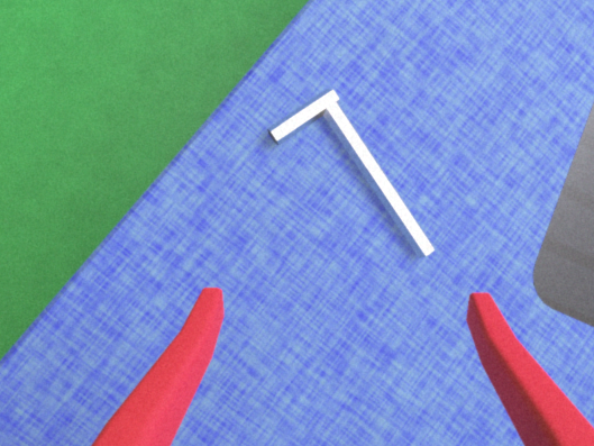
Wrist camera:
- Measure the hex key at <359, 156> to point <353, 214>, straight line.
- 0.026m
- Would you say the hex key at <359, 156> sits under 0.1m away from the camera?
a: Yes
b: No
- b
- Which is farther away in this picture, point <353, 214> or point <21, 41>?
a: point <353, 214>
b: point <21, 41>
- b
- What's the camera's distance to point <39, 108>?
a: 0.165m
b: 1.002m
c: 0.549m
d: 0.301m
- b
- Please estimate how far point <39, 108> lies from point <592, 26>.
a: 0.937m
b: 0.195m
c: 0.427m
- a
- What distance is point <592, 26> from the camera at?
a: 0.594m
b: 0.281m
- b
